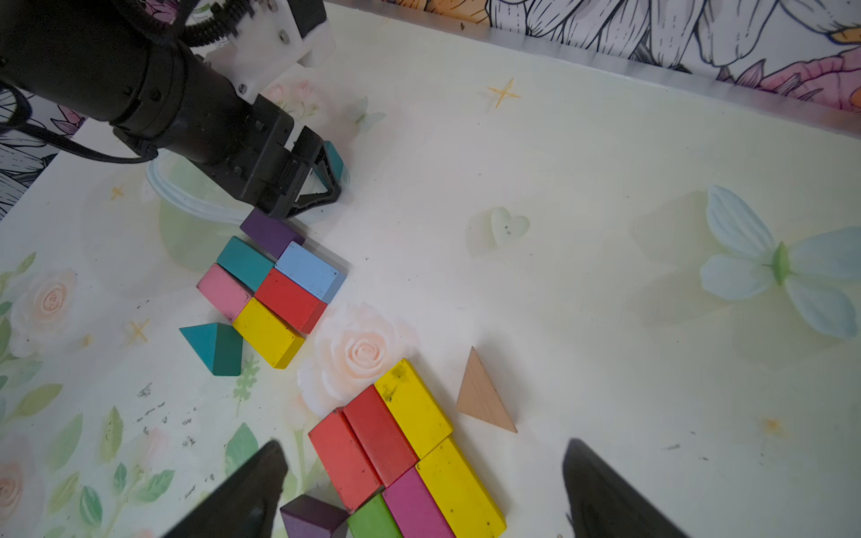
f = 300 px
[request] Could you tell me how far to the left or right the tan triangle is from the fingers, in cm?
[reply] right 4 centimeters
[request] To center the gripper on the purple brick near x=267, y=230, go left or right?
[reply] left
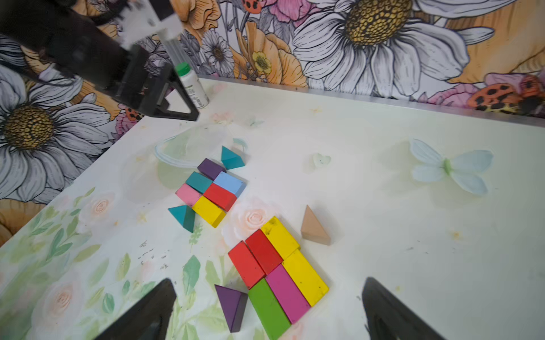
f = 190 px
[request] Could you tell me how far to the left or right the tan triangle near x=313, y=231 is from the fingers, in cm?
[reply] right 6 centimeters
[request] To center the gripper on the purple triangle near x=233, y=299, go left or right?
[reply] left
